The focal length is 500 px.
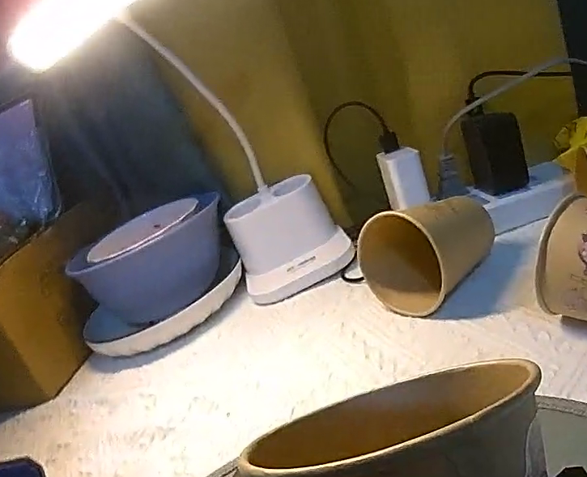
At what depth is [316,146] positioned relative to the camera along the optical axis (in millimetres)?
464

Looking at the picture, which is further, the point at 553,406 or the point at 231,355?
the point at 231,355

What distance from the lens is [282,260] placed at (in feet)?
1.531

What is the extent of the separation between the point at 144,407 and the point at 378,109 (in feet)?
1.061

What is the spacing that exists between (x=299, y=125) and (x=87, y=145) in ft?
0.911

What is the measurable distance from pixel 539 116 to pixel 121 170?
450 mm

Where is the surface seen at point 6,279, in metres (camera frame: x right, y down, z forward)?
(-0.269, 0.022, 0.408)

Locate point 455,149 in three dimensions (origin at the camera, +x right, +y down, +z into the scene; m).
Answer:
(0.140, -0.083, 0.428)

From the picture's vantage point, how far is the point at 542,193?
15.27 inches

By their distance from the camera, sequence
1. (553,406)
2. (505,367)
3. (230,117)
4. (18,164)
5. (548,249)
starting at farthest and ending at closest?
(18,164) > (230,117) > (548,249) > (553,406) > (505,367)

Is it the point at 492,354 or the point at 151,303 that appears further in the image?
the point at 151,303

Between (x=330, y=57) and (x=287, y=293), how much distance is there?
0.216 meters

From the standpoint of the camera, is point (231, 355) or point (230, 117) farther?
point (230, 117)

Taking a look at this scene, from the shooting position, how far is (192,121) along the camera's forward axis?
0.482 m

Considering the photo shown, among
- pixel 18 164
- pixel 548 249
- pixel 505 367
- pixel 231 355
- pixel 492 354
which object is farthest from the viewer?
pixel 18 164

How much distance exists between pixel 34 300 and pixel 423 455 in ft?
1.493

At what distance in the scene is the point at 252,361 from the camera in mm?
350

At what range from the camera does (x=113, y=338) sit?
0.421 m

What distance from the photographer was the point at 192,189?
0.525 m

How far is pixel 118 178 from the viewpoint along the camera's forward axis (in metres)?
0.577

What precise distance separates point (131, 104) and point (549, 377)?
462 mm

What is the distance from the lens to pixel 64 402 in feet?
1.346

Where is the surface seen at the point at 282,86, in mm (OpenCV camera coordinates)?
(-14, -137, 439)
